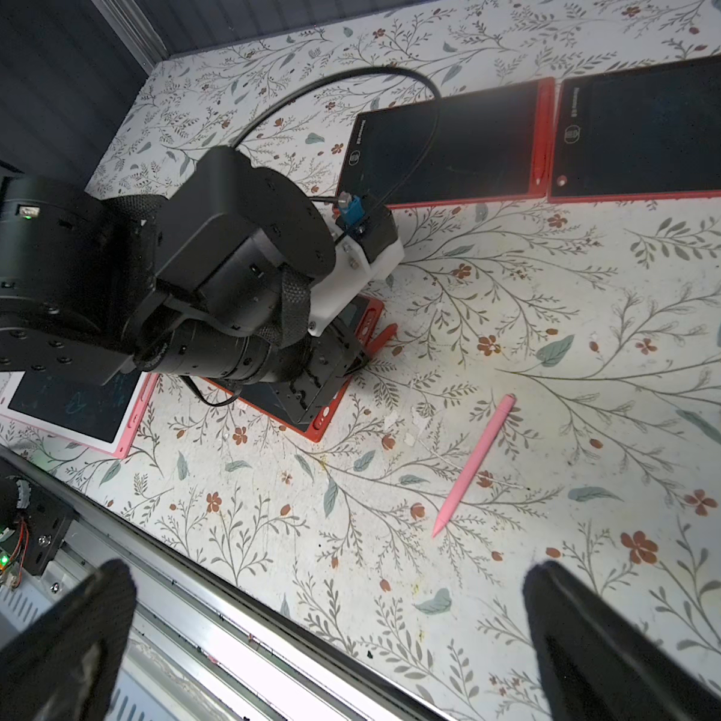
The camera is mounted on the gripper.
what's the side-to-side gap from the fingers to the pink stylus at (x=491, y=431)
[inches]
right: 4.8 inches
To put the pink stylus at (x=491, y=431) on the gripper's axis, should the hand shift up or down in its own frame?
down
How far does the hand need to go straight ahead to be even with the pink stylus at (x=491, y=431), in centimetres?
19.8 centimetres
